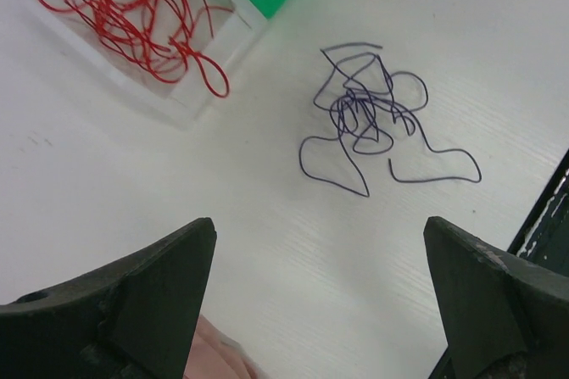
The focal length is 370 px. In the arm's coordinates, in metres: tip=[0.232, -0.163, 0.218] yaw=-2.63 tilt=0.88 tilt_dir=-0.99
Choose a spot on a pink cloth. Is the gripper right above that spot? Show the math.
Pink cloth: at (216, 362)
Going straight down, the gripper lands at: (340, 195)
Offset right in the image ≈ -0.113 m
Offset up in the image ≈ -0.151 m
Image right, in the arm's axes = (cos(yaw), sin(yaw)) = (cos(-2.63), sin(-2.63)) = (-0.872, -0.490)
Image up, in the arm's axes = (-sin(yaw), cos(yaw)) = (0.490, -0.872)
Move = offset right * image right + offset up * image up = -0.113 * (-0.872, -0.490) + (-0.151) * (0.490, -0.872) = (0.025, 0.187) m
New position = tip + move = (0.232, -0.163) + (0.025, 0.187) = (0.257, 0.024) m
Distance to move = sqrt(0.025^2 + 0.187^2) = 0.189 m
Lined up (within 0.02 m)? 0.189 >= 0.02, so no
